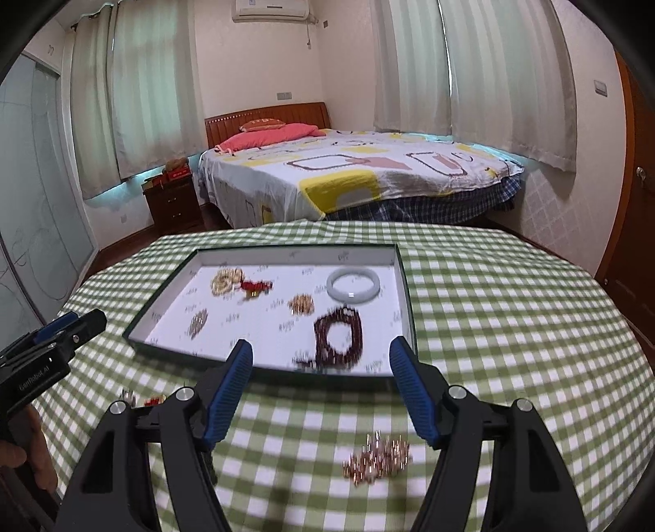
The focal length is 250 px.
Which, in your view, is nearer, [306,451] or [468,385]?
[306,451]

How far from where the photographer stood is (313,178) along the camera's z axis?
56.4 cm

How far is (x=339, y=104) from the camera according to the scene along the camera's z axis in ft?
7.219

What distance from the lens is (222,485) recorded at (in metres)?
0.138

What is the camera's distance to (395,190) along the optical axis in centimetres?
64.3

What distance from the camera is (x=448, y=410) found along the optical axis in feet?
0.222

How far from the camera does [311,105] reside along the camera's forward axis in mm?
2300

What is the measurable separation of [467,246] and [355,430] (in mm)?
400

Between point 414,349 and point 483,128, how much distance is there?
162.4 centimetres

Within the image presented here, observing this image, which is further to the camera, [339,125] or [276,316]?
[339,125]

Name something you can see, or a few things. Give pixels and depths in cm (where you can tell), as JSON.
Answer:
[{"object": "shallow white-lined box", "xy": [403, 282], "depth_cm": 27.5}, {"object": "rose-gold bracelet", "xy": [379, 460]}, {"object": "dark bead bracelet", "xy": [340, 338]}, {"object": "white bangle", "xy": [353, 283]}]

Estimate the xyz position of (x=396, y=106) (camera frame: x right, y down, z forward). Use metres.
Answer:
(0.615, -1.381, 1.560)

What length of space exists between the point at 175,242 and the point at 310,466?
620mm

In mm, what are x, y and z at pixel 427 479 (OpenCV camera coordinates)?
(81, 148, 130)

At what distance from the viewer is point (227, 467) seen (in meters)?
0.152

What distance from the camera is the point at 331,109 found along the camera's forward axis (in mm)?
2330

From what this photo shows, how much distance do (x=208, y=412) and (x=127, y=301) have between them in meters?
0.416

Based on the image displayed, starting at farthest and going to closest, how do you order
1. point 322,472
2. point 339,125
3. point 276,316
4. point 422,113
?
point 339,125
point 422,113
point 276,316
point 322,472
